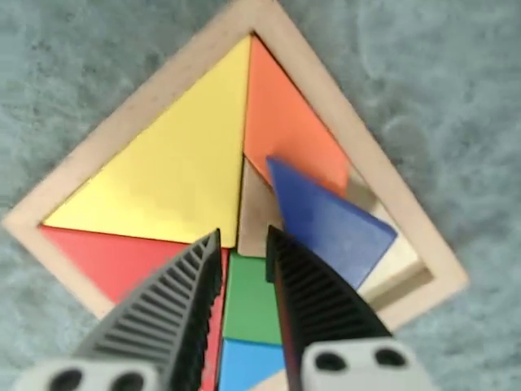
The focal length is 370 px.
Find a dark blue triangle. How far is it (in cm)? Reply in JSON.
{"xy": [334, 221], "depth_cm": 11.7}
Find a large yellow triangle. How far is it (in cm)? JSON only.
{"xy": [172, 163], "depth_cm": 11.7}
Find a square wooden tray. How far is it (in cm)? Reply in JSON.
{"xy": [123, 133], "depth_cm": 11.6}
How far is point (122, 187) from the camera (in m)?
0.120
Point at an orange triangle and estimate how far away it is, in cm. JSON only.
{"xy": [285, 122], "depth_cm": 11.2}
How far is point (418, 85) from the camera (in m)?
0.119
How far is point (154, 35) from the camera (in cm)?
11.5
